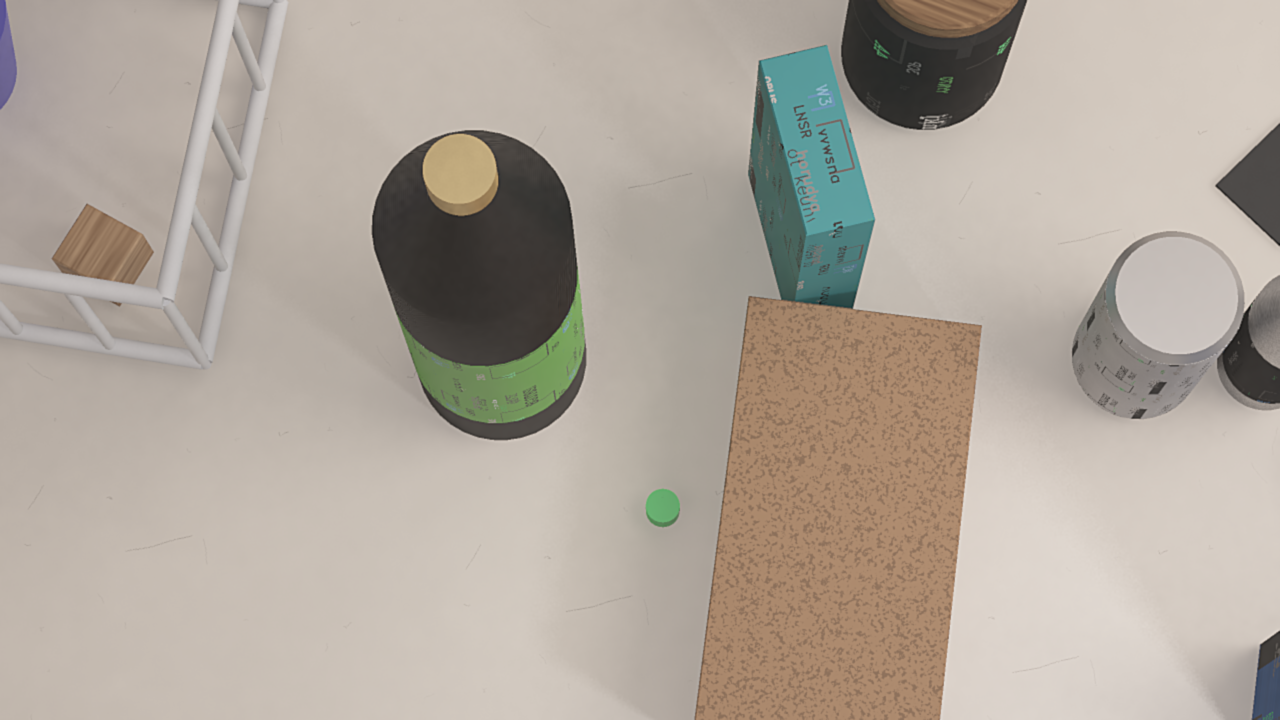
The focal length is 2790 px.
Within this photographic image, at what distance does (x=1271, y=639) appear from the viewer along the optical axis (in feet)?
4.505

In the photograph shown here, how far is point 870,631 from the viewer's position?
4.402 feet

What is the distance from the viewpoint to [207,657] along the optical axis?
1405mm

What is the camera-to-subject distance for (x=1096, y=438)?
1.429 metres

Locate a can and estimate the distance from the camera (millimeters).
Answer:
[1157, 324], 1318 millimeters

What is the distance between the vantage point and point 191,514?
1.423 meters

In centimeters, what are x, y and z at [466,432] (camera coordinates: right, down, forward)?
(-8.9, 3.7, 143.0)

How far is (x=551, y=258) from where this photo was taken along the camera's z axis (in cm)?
120.4

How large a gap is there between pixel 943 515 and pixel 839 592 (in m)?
0.064

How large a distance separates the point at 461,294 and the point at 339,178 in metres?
0.294

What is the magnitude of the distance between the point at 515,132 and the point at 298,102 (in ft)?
0.382

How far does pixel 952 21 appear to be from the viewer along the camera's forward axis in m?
1.332

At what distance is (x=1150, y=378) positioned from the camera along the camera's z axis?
1.347 meters

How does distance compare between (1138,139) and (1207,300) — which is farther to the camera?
(1138,139)

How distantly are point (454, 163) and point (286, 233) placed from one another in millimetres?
337

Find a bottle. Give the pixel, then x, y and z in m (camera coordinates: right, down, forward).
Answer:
(484, 281), at (-0.066, -0.033, 1.188)

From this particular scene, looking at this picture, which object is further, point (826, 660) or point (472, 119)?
point (472, 119)

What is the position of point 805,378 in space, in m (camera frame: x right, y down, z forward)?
(0.082, 0.009, 1.373)

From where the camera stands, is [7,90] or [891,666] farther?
[7,90]
